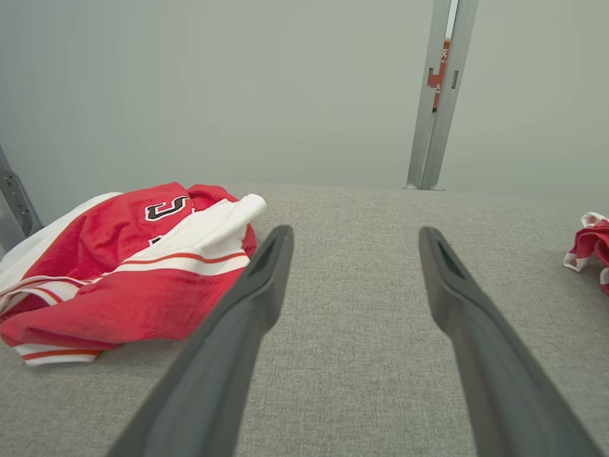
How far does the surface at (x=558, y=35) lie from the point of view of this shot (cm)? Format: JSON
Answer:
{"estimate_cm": 53.7}
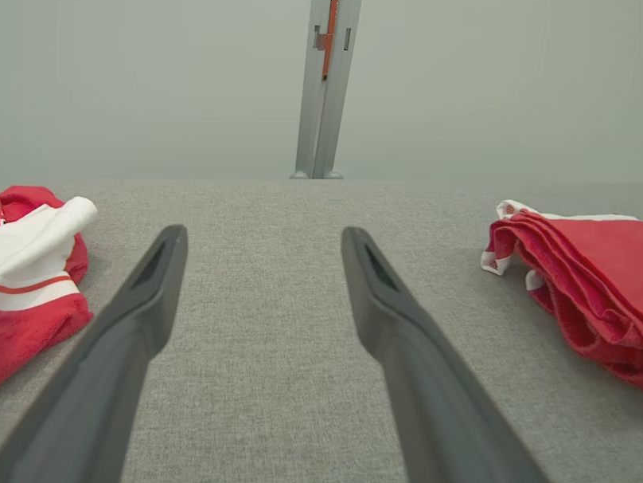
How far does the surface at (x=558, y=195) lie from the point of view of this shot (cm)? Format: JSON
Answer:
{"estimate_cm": 48.9}
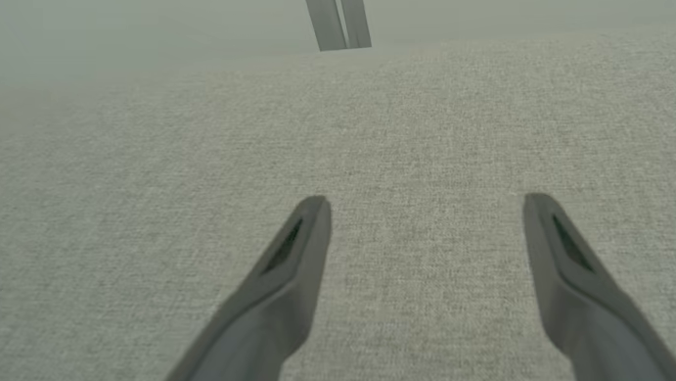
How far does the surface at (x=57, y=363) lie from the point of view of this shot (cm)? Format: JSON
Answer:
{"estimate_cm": 18.0}
